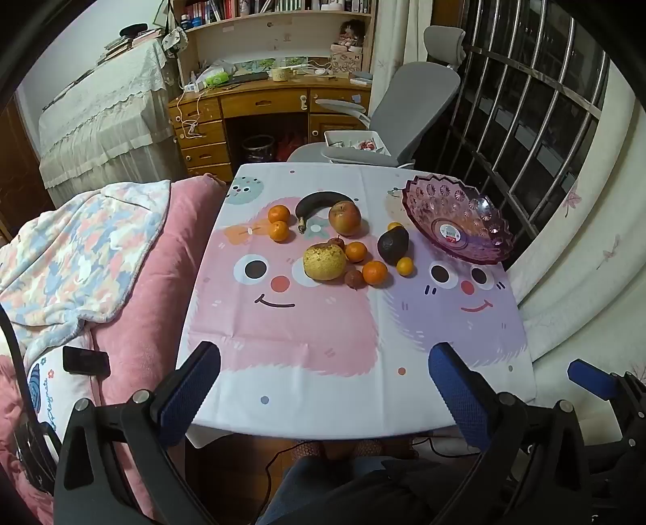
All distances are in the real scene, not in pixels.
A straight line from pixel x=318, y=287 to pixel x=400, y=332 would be 6 in long.
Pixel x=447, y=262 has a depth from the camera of 19 in.
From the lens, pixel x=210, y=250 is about 19 in away.
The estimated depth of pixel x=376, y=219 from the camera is 21 in.
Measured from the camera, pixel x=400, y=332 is 15 in away.
